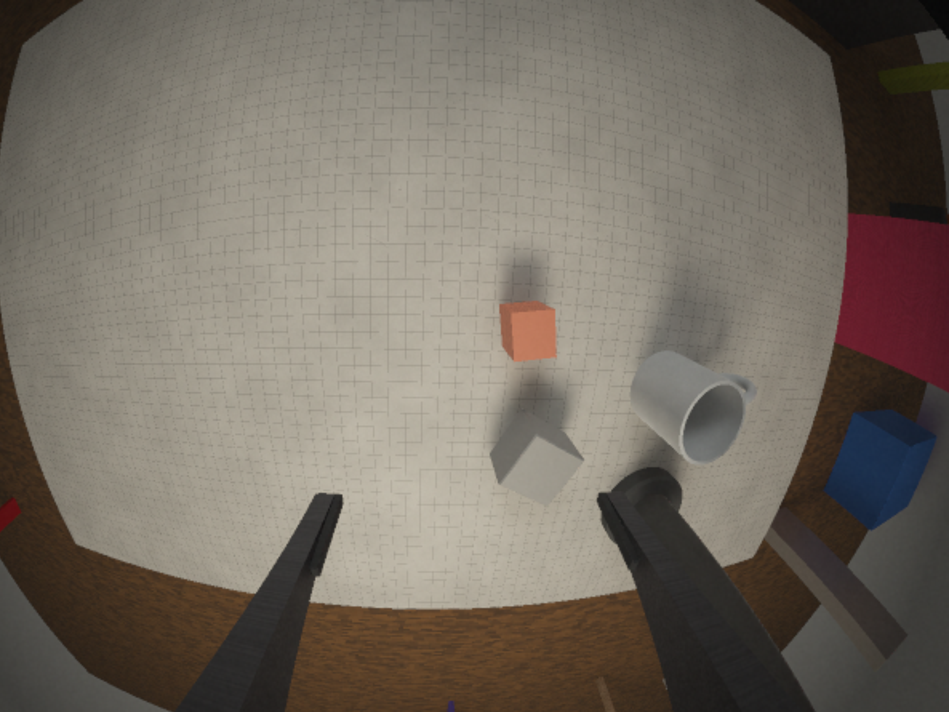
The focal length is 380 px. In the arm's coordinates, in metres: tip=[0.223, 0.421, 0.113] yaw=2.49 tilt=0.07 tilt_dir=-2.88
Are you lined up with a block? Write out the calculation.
Block: pixel (528, 330)
Where the gripper would land: (445, 351)
Gap right in the picture ~ 0.051 m
Gap up in the picture ~ 0.025 m
Picture right, in the arm's axes = (cos(yaw), sin(yaw)) = (cos(2.49), sin(2.49)) = (-0.795, 0.606)
Picture up, in the arm's axes = (-sin(yaw), cos(yaw)) = (-0.606, -0.795)
Move = gap right * picture right + gap up * picture up = 0.051 * (-0.795, 0.606) + 0.025 * (-0.606, -0.795) = (-0.056, 0.011) m
New position = tip + move = (0.223, 0.421) + (-0.056, 0.011) = (0.167, 0.432) m
Distance to move = sqrt((-0.056)**2 + 0.011**2) = 0.057 m
Lined up (within 0.02 m)? 0.057 >= 0.02, so no
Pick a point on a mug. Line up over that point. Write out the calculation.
Mug: pixel (674, 396)
Where the gripper would land: (445, 351)
Gap right in the picture ~ 0.164 m
Gap up in the picture ~ -0.016 m
Picture right, in the arm's axes = (cos(yaw), sin(yaw)) = (cos(2.49), sin(2.49)) = (-0.795, 0.606)
Picture up, in the arm's axes = (-sin(yaw), cos(yaw)) = (-0.606, -0.795)
Move = gap right * picture right + gap up * picture up = 0.164 * (-0.795, 0.606) + (-0.016) * (-0.606, -0.795) = (-0.121, 0.112) m
New position = tip + move = (0.223, 0.421) + (-0.121, 0.112) = (0.102, 0.533) m
Distance to move = sqrt((-0.121)**2 + 0.112**2) = 0.165 m
Lined up already (within 0.02 m)? 0.165 >= 0.02, so no
